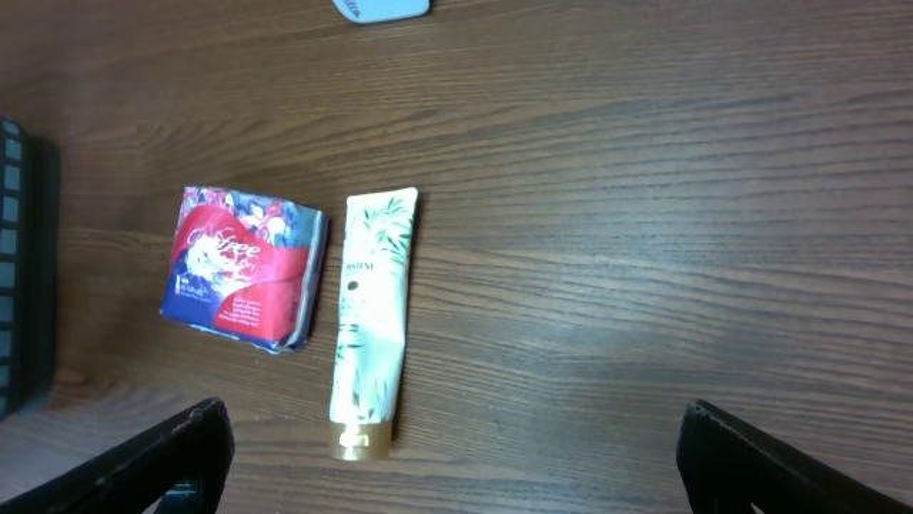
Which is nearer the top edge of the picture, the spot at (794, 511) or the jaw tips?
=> the jaw tips
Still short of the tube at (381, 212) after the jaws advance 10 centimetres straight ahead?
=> yes
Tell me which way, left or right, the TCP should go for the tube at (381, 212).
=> left
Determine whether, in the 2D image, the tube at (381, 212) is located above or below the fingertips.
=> above
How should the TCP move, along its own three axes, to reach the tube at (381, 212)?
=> left 6.0 centimetres, down 5.5 centimetres, forward 29.0 centimetres
